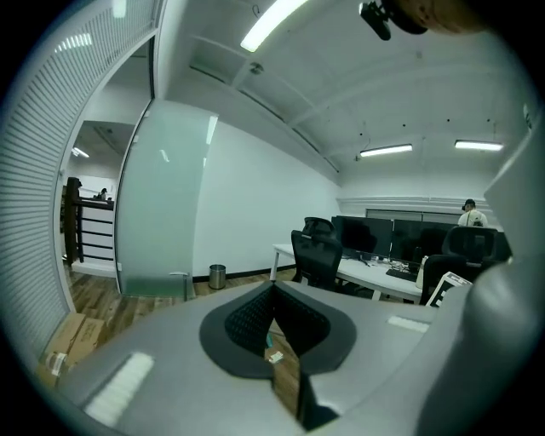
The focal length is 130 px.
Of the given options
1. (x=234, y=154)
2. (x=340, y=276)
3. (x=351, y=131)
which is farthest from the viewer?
(x=351, y=131)

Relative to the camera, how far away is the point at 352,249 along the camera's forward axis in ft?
4.004

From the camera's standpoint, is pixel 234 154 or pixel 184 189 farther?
pixel 234 154

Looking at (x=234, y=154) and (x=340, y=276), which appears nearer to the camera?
(x=340, y=276)

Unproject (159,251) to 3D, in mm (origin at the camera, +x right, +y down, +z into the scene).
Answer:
(-1282, 385, 1153)

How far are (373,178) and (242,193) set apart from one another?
395.1 centimetres

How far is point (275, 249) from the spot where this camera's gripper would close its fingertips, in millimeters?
1496

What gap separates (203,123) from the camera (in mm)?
1355

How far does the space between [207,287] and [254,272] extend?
0.888 m

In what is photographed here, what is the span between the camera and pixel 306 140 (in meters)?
3.228

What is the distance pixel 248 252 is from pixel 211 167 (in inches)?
58.89

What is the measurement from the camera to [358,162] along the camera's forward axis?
12.206 feet

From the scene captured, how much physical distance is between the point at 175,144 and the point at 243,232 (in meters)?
1.581

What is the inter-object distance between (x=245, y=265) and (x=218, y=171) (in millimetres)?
1604

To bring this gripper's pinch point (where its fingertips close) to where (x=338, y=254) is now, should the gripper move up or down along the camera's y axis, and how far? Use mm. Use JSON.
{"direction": "down", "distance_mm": 186}

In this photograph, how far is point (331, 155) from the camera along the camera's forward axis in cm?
354.5

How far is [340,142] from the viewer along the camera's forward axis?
312.1cm

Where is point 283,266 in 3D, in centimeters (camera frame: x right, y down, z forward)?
(25.7, 109.6, 273.4)

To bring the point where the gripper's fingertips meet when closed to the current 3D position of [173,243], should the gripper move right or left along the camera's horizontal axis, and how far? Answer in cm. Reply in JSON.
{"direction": "left", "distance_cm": 117.0}

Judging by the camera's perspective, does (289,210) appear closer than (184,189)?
No

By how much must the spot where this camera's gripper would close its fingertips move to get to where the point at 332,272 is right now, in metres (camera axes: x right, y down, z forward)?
(0.420, 0.340, 0.713)

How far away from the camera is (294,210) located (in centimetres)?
281.6

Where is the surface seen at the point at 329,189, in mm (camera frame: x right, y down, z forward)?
(1788, -899, 3794)

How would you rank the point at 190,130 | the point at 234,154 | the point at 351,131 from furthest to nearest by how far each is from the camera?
the point at 351,131
the point at 234,154
the point at 190,130

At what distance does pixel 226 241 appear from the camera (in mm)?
1902

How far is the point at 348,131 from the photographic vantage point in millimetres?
2596

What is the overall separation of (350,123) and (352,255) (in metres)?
3.008
